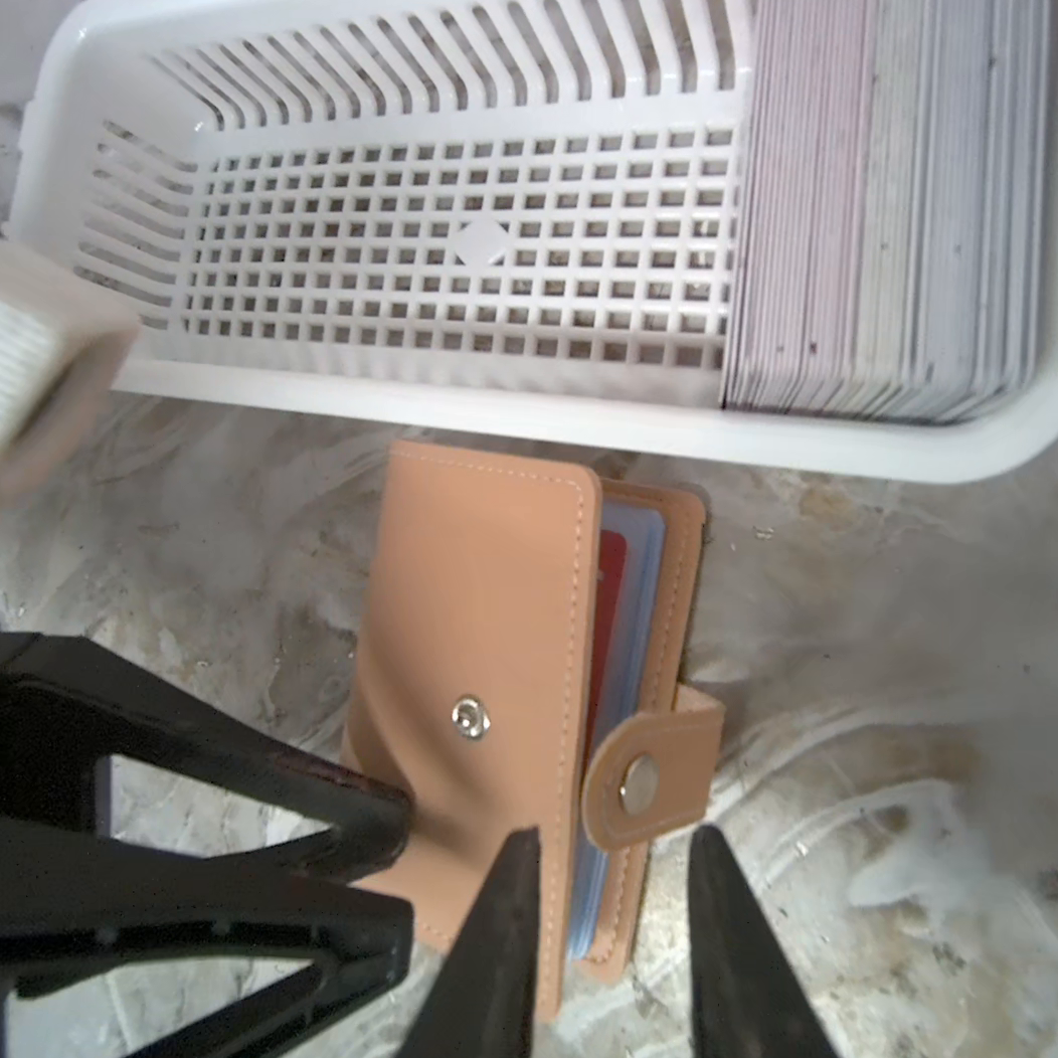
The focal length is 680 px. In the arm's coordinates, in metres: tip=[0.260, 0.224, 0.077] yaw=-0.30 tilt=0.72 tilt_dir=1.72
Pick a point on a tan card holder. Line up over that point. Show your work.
Tan card holder: at (477, 633)
Going straight down, the gripper lands at: (673, 811)
Gap right in the picture ≈ -0.042 m
Gap up in the picture ≈ 0.029 m
Picture right, in the arm's axes = (cos(yaw), sin(yaw)) = (cos(-0.30), sin(-0.30)) = (0.955, -0.296)
Picture up, in the arm's axes = (-sin(yaw), cos(yaw)) = (0.296, 0.955)
Move = gap right · picture right + gap up · picture up = -0.042 · (0.955, -0.296) + 0.029 · (0.296, 0.955) = (-0.032, 0.040) m
Target = tip + move = (0.260, 0.224) + (-0.032, 0.040) = (0.228, 0.264) m
Distance to move = √((-0.032)² + 0.040²) = 0.051 m
Lined up before the move (within 0.02 m)? 0.051 ≥ 0.02, so no
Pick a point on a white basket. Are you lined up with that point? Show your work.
White basket: at (389, 155)
Going straight down, the gripper lands at: (673, 811)
Gap right in the picture ≈ -0.091 m
Gap up in the picture ≈ 0.157 m
Picture right, in the arm's axes = (cos(yaw), sin(yaw)) = (cos(-0.30), sin(-0.30)) = (0.955, -0.296)
Picture up, in the arm's axes = (-sin(yaw), cos(yaw)) = (0.296, 0.955)
Move = gap right · picture right + gap up · picture up = -0.091 · (0.955, -0.296) + 0.157 · (0.296, 0.955) = (-0.040, 0.177) m
Target = tip + move = (0.260, 0.224) + (-0.040, 0.177) = (0.220, 0.401) m
Distance to move = √((-0.040)² + 0.177²) = 0.181 m
Lined up (within 0.02 m)? 0.181 ≥ 0.02, so no
